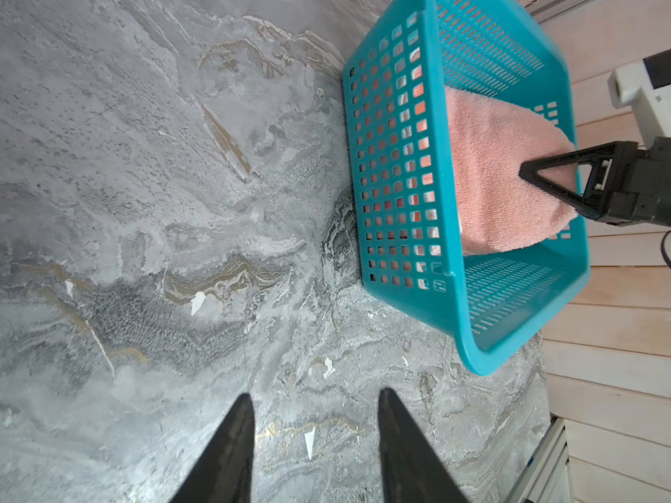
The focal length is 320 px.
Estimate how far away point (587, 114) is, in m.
0.576
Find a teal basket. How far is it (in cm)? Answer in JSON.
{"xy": [454, 34], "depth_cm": 29.4}
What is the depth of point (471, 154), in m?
0.340
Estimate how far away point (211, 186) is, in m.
0.201
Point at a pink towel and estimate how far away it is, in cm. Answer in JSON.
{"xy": [499, 134], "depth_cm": 34.4}
